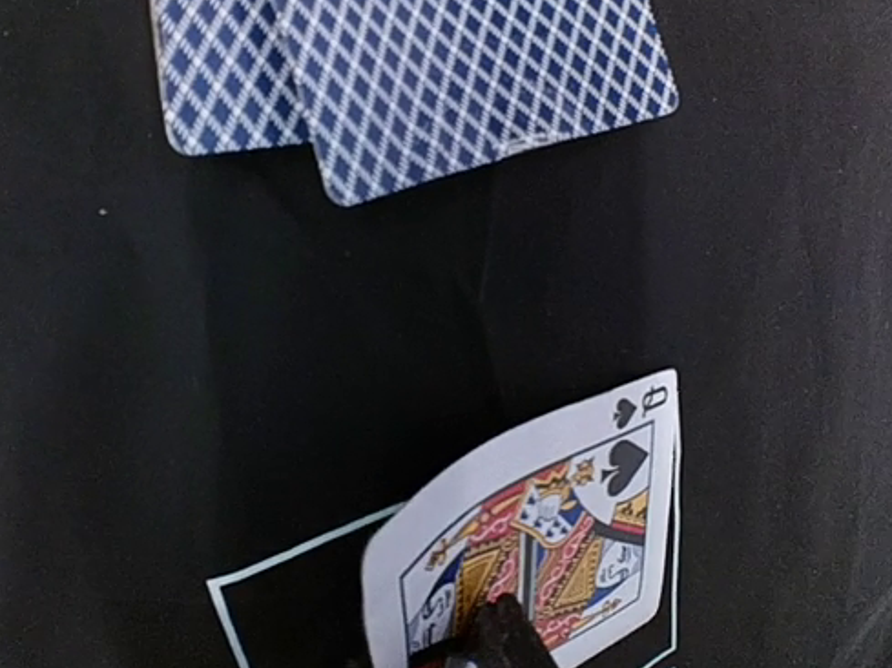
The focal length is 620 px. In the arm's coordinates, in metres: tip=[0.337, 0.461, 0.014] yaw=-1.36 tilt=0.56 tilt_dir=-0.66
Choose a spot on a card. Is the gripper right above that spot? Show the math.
Card: pixel (466, 20)
Where the gripper would land: (435, 620)
Offset right in the picture ≈ 0.004 m
Offset up in the picture ≈ 0.092 m
Picture right, in the arm's axes = (cos(yaw), sin(yaw)) = (cos(-1.36), sin(-1.36)) = (0.209, -0.978)
Picture up, in the arm's axes = (-sin(yaw), cos(yaw)) = (0.978, 0.209)
Move = offset right × picture right + offset up × picture up = 0.004 × (0.209, -0.978) + 0.092 × (0.978, 0.209) = (0.091, 0.015) m
New position = tip + move = (0.337, 0.461) + (0.091, 0.015) = (0.428, 0.476) m
Length of the move = √(0.091² + 0.015²) = 0.092 m
Lined up (within 0.02 m)? 0.092 ≥ 0.02, so no
